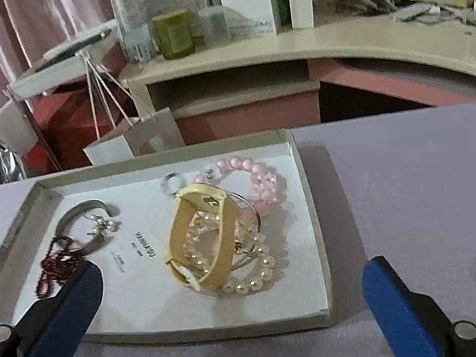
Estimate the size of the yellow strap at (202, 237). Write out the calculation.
Real size ≈ 7.3 cm
Opposite edges: (194, 288), (211, 185)
Size in the image = sqrt((211 - 194)^2 + (288 - 185)^2) = 104 px
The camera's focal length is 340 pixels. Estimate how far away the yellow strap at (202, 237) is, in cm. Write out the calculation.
Distance = focal length * real size / size in the image = 340 * 7.3 / 104 = 23.9 cm
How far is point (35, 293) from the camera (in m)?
0.251
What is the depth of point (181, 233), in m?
0.250
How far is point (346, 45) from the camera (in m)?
0.566
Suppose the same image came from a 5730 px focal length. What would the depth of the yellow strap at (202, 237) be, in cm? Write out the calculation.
Distance = focal length * real size / size in the image = 5730 * 7.3 / 104 = 402.2 cm
